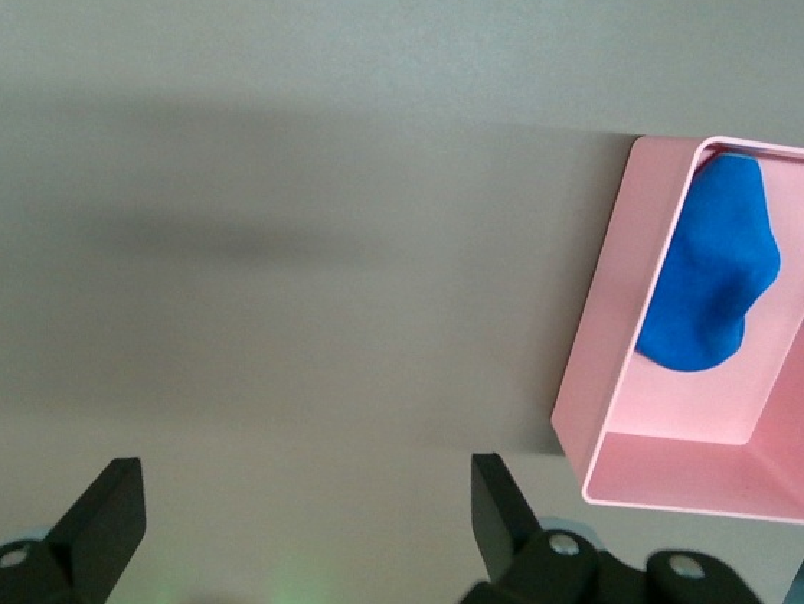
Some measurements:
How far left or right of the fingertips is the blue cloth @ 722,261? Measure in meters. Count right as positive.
0.325
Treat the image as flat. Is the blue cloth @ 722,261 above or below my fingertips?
above
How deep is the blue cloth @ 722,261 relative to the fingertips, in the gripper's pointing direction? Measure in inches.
11.6
